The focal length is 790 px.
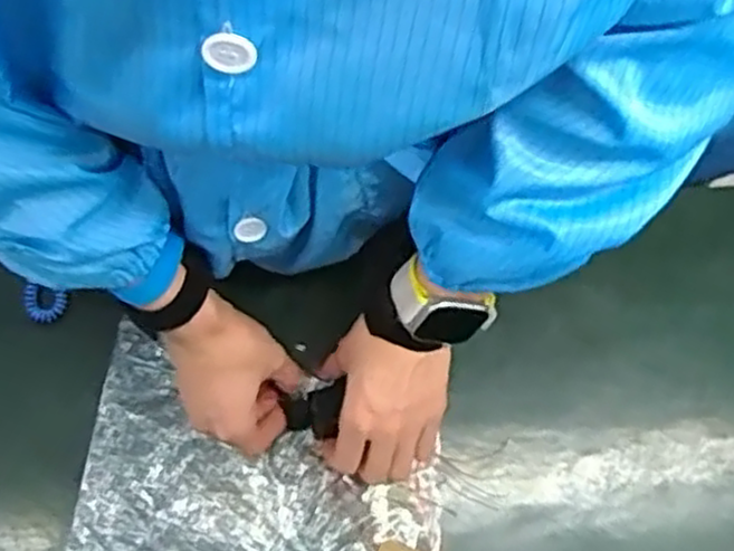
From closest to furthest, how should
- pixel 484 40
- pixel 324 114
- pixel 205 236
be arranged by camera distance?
pixel 484 40 < pixel 324 114 < pixel 205 236

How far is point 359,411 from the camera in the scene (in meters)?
0.552

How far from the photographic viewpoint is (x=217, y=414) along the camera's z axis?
544 mm

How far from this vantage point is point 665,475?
64.6 cm

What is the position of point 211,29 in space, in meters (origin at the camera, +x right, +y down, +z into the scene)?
(-0.054, -0.086, 0.268)

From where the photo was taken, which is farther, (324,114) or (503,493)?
(503,493)

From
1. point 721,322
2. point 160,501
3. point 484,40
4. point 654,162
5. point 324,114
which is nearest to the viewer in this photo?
point 484,40

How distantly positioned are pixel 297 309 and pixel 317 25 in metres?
0.407

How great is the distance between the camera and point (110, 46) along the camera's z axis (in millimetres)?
284

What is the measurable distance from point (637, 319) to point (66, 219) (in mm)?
480

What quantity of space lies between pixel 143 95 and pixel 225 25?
6.0 cm

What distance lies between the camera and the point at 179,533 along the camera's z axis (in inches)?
23.71

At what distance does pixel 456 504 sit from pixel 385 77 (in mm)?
427

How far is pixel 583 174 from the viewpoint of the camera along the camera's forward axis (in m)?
0.386

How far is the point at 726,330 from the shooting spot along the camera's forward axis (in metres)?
0.685

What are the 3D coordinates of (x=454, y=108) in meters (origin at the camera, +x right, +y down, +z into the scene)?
(0.031, -0.059, 0.282)

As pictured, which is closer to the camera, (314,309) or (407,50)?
(407,50)

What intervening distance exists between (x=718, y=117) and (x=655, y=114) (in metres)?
0.044

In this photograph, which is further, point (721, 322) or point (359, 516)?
point (721, 322)

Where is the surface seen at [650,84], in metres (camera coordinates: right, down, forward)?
(0.121, -0.082, 0.345)

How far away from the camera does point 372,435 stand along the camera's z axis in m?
0.559

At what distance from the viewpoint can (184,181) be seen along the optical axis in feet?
1.432

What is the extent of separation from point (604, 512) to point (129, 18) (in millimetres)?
530
